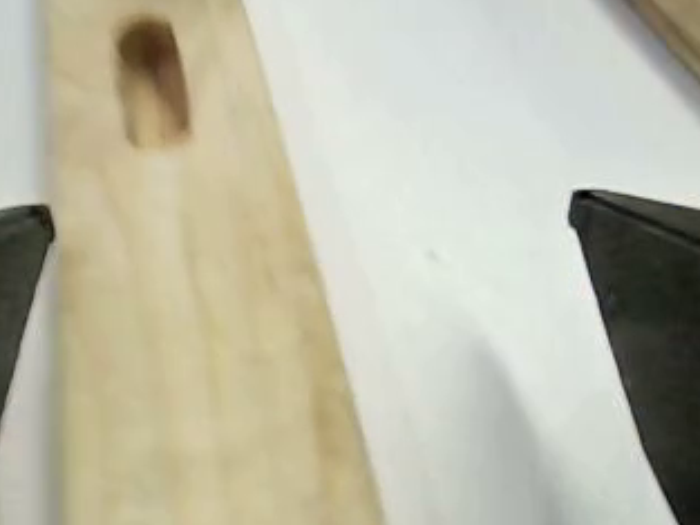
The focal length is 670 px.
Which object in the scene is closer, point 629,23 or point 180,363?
point 180,363

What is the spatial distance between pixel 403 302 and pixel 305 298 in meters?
0.031

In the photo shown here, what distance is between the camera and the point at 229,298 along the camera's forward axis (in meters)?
0.103

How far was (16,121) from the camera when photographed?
0.453 ft

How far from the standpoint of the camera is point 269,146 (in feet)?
0.374

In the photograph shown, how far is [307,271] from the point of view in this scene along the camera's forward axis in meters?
0.105

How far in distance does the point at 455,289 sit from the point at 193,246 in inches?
1.99

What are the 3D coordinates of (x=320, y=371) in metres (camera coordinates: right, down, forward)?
(-0.004, 0.015, 0.099)

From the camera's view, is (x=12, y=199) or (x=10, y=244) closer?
(x=10, y=244)

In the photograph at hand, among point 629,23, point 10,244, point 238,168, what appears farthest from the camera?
point 629,23

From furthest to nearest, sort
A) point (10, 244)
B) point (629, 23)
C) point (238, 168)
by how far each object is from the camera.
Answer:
point (629, 23), point (238, 168), point (10, 244)

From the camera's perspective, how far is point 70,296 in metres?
0.104

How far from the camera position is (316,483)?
9.3cm

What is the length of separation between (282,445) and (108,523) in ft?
0.083

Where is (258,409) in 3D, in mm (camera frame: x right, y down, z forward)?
(-13, 20, 96)

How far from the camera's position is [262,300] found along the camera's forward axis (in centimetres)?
10.3

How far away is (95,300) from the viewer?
103mm

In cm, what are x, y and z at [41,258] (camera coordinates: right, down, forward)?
(-4.4, 0.0, 9.2)

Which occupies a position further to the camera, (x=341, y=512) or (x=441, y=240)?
(x=441, y=240)

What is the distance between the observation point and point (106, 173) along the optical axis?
112 mm

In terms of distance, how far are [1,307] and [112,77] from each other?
5.7 cm

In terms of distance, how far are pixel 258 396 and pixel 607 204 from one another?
5.4cm

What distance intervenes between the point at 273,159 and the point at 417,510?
0.060 m
